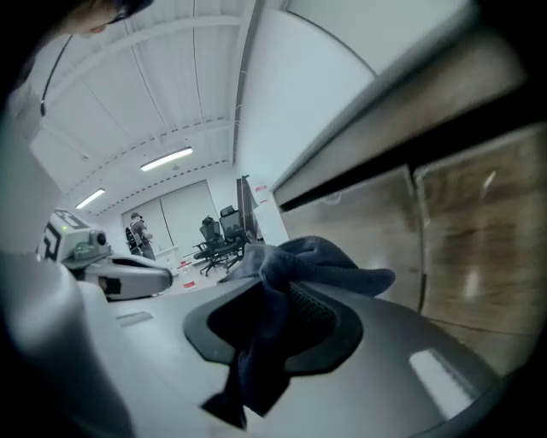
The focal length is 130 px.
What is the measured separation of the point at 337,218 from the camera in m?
0.225

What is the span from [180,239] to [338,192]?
4.263 metres

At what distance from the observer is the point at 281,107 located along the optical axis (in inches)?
37.73

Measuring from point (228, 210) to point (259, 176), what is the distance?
106.4cm

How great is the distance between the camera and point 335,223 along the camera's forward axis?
23.4 centimetres

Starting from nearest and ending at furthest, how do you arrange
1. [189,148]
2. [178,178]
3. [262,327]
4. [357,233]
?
[262,327]
[357,233]
[189,148]
[178,178]

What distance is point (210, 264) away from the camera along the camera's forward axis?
7.388 ft

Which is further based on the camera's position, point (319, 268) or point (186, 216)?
point (186, 216)

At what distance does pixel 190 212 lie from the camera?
10.975 feet

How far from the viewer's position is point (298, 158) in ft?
0.779

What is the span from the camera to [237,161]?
3325mm

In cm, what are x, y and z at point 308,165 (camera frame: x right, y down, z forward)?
(5.9, -10.2, 23.8)

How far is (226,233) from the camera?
2.374 m

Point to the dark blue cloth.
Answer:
[329,264]

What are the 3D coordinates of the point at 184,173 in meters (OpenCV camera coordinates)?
(-2.777, -1.325, 3.217)

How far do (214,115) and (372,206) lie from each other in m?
2.875

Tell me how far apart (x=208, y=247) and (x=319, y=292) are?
2.567m

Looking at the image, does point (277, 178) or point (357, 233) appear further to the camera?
point (277, 178)
